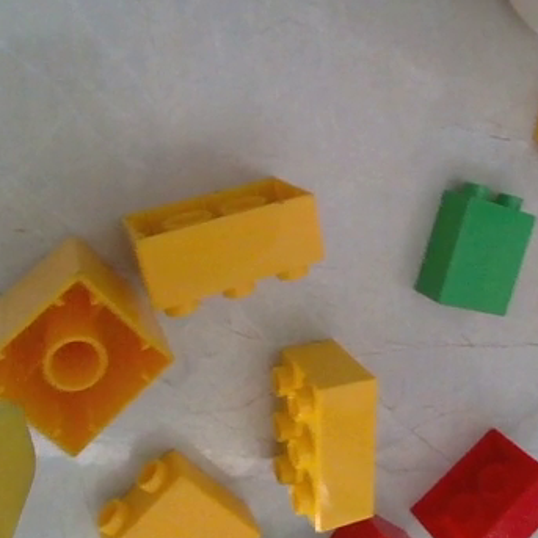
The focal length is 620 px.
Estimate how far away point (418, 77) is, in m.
0.208
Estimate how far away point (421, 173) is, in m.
0.215
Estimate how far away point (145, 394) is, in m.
0.188
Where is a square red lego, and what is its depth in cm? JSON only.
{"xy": [483, 510], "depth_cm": 22.0}
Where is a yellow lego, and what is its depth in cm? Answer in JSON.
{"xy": [327, 416], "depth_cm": 18.0}
